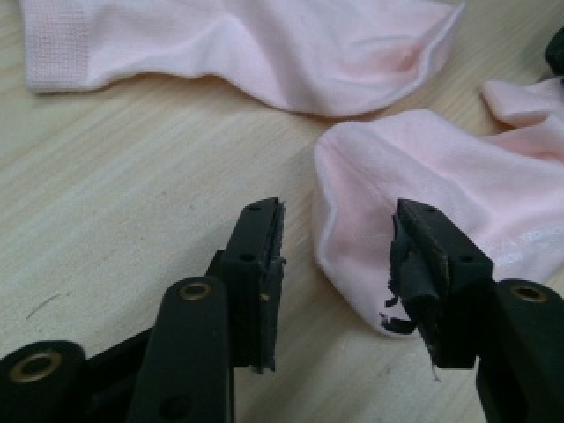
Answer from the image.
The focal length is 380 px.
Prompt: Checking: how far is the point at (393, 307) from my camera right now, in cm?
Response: 9.3

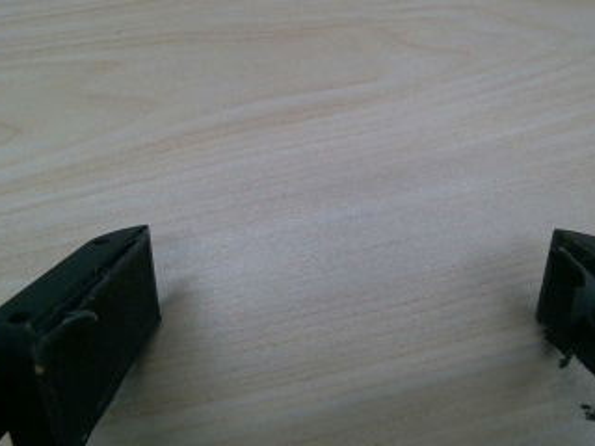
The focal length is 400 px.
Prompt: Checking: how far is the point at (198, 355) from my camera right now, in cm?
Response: 10.0

